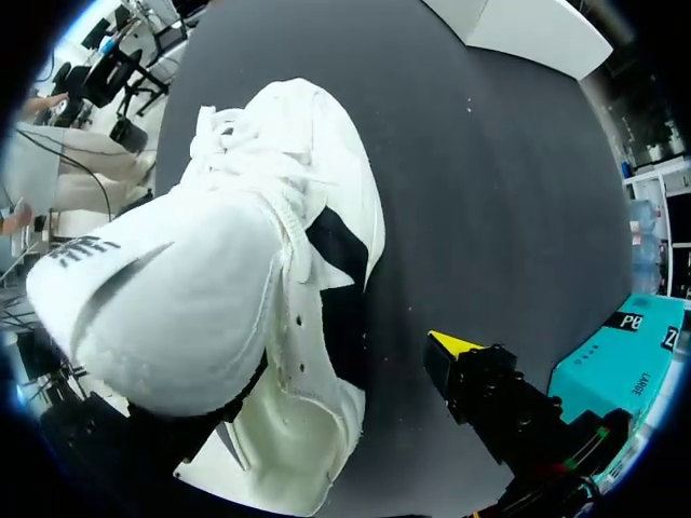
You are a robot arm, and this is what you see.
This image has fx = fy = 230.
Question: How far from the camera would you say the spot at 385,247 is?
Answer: 17.1 centimeters.

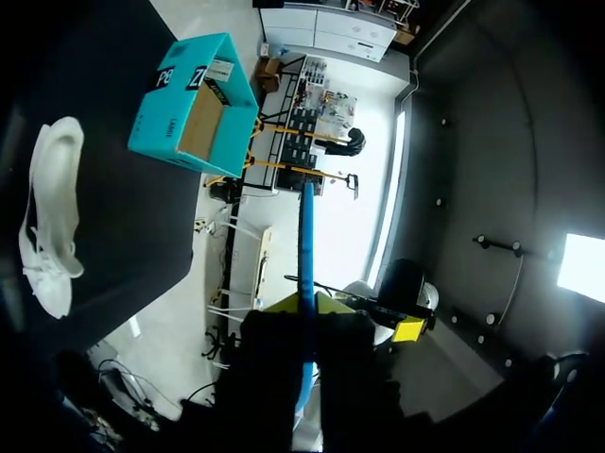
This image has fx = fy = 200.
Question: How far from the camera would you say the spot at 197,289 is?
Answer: 222.1 centimeters.

